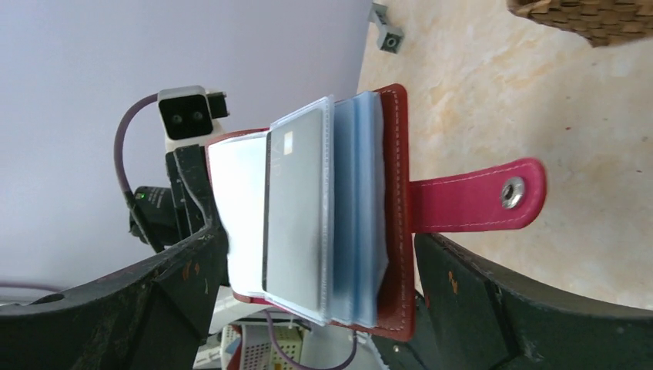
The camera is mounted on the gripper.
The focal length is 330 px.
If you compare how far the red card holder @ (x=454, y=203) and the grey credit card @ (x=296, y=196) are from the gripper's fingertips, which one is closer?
grey credit card
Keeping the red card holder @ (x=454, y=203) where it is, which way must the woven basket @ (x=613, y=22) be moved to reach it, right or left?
left
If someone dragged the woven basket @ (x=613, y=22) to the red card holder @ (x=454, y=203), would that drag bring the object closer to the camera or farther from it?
closer
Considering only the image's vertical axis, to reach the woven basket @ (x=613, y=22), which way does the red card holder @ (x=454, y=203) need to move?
up
